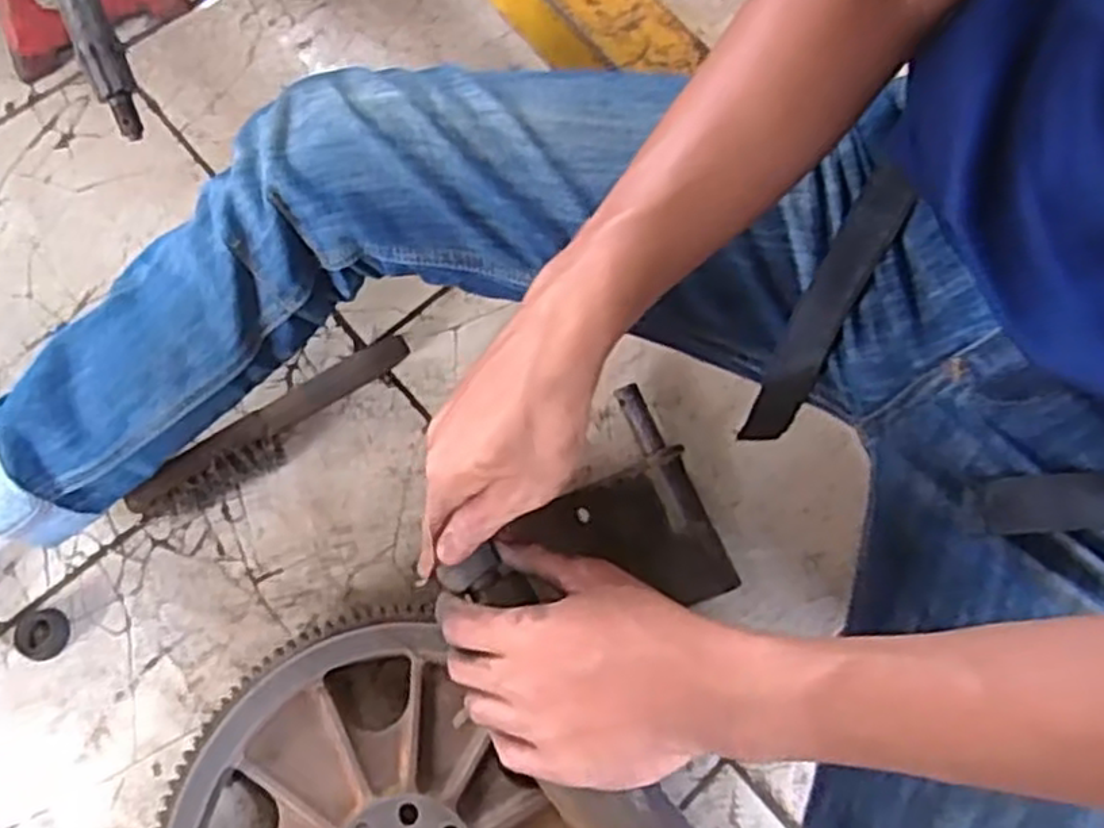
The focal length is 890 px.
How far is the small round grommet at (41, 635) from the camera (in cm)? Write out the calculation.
Opposite edges: (12, 635), (70, 635)
Real span across the line of sight ≈ 4.3 cm
Apparent span = 70 - 12 = 58 px
Depth = focal length · real span / apparent span = 890 · 4.3 / 58 = 66.0 cm
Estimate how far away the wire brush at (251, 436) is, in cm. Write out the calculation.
Opposite edges: (128, 510), (408, 346)
Real span across the line of sight ≈ 25.6 cm
Apparent span = √((408 - 128)² + (510 - 346)²) = 324 px
Depth = focal length · real span / apparent span = 890 · 25.6 / 324 = 70.3 cm
